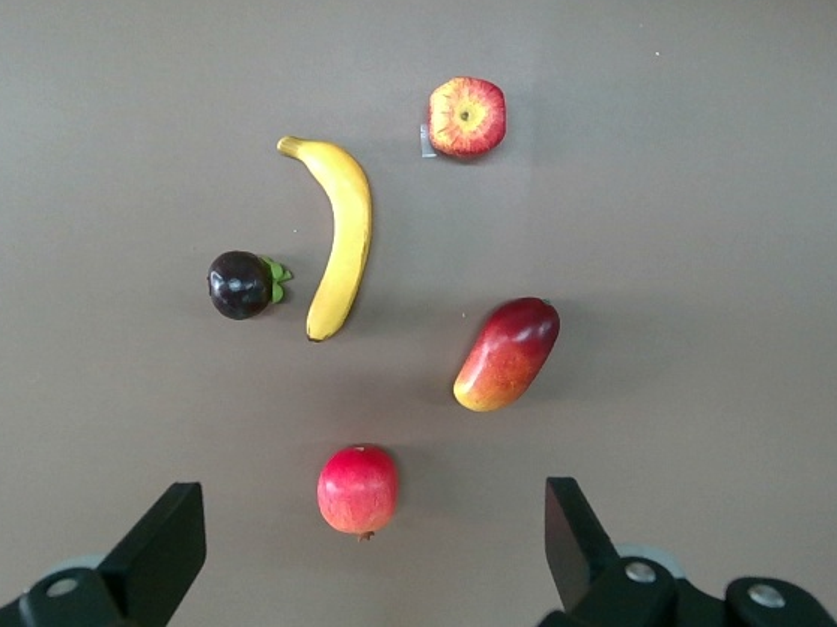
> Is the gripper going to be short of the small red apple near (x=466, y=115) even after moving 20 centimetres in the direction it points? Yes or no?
Yes
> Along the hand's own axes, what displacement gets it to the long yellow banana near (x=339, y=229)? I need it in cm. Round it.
6 centimetres to the left, 7 centimetres up and 37 centimetres forward
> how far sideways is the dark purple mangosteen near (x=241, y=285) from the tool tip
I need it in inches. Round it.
6 inches to the left
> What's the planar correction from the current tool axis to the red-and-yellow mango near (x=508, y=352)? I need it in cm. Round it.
9 centimetres to the right and 4 centimetres down
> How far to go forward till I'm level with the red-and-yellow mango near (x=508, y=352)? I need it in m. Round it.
0.34 metres
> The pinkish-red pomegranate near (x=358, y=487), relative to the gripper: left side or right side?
Left
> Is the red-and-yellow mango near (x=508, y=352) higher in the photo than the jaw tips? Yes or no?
Yes
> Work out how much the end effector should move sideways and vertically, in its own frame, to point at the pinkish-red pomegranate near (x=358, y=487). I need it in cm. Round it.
4 centimetres to the left and 16 centimetres down
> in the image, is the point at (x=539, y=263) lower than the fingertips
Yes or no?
No
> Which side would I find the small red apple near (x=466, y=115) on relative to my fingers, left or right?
Right
